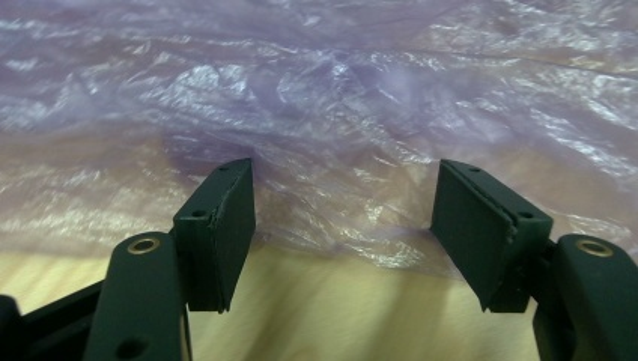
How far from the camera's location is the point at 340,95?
0.363 ft

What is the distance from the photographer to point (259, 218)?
0.312ft

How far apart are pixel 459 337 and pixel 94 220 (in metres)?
0.112

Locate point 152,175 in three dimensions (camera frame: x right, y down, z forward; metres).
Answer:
(-0.052, -0.002, 0.101)

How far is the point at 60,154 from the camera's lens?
0.103m

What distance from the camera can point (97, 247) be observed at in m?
0.092

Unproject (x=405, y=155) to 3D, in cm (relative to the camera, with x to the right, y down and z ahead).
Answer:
(2.7, -0.8, 10.1)

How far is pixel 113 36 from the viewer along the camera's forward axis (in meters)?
0.132

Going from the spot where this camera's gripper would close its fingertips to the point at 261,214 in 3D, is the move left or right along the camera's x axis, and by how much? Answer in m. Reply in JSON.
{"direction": "left", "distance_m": 0.026}

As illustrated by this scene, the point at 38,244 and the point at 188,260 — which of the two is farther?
the point at 38,244

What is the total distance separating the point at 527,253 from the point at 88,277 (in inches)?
4.37

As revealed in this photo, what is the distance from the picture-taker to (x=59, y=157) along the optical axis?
0.102 m

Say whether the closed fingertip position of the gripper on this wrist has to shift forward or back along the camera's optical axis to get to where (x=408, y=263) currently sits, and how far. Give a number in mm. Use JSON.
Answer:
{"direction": "back", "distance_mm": 25}

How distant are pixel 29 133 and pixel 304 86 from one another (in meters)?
0.092

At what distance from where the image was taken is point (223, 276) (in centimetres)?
7.1

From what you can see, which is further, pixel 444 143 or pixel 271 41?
pixel 271 41

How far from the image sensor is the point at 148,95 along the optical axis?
0.116 m

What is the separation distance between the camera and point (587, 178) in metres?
0.100

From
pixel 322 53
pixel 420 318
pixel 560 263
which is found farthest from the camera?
pixel 322 53

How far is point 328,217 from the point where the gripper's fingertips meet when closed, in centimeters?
2.2

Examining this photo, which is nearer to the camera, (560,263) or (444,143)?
(560,263)

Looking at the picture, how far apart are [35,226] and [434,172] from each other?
0.428 feet

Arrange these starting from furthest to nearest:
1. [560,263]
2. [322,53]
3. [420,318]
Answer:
[322,53], [420,318], [560,263]

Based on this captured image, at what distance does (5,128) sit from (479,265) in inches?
5.94

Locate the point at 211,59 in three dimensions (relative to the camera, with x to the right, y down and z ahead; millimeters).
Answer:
(-41, -47, 125)

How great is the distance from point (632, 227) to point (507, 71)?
6.5cm

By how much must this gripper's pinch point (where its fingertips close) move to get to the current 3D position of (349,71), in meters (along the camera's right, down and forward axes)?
(0.001, -0.047, 0.003)
